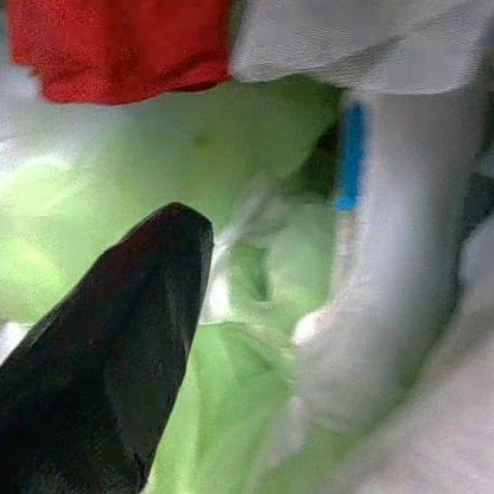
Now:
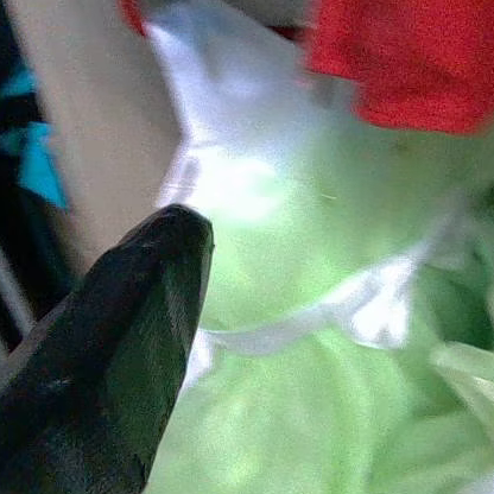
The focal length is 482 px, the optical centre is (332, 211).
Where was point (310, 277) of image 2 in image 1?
hidden
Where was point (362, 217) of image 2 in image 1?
hidden
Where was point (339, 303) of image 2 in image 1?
hidden
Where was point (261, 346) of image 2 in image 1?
hidden
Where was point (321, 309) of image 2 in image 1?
hidden
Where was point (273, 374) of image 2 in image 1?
hidden
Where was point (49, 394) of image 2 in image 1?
on the gripper
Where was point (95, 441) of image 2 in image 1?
on the gripper
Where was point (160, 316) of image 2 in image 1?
on the gripper
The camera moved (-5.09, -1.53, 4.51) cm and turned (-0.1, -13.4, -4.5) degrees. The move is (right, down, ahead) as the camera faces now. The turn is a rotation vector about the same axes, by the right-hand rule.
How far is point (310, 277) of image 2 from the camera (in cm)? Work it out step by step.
In image 1: hidden, so can't triangulate
Estimated depth: about 31.2 cm
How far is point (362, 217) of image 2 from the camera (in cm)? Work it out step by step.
In image 1: hidden, so can't triangulate
Estimated depth: about 30.9 cm
